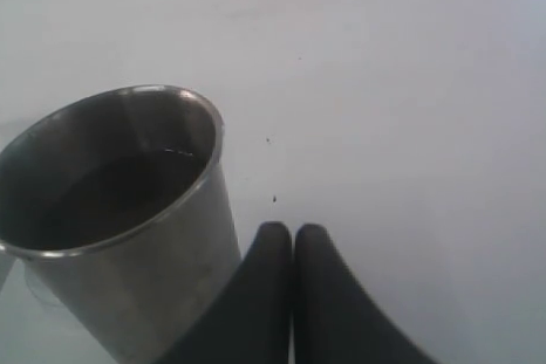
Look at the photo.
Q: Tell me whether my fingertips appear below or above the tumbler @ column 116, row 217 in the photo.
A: below
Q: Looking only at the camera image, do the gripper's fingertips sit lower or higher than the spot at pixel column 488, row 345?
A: higher
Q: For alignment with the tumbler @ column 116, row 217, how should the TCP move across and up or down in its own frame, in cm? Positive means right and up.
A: [-7.3, -5.0]
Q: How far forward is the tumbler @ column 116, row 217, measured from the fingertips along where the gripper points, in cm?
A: 12.1
